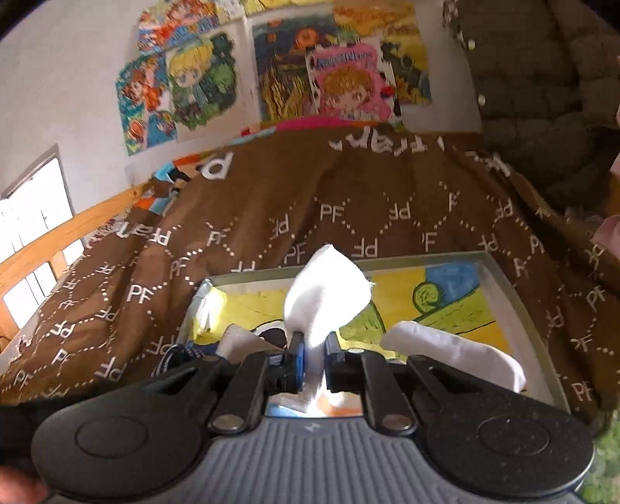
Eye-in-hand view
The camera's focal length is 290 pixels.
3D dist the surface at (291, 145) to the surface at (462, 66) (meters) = 0.681
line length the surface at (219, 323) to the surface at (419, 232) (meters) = 0.274
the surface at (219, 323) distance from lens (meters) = 0.322
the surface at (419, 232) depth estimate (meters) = 0.352
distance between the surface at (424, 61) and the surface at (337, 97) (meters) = 0.307
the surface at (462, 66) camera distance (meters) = 0.641
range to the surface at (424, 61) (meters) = 0.656
